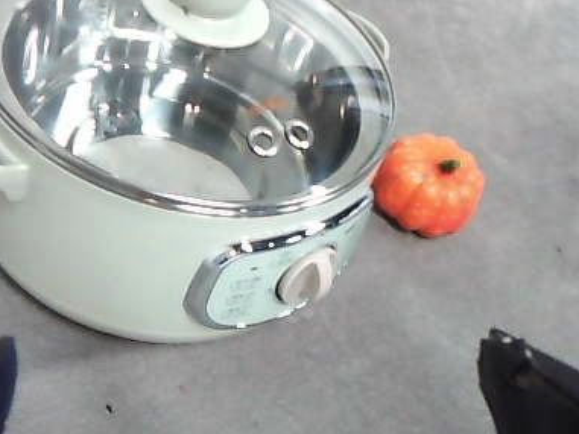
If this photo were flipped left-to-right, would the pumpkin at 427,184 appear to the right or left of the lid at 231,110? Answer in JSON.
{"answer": "left"}

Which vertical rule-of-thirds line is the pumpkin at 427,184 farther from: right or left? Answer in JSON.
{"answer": "left"}

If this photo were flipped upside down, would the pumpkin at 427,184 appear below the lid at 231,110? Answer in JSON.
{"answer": "no"}

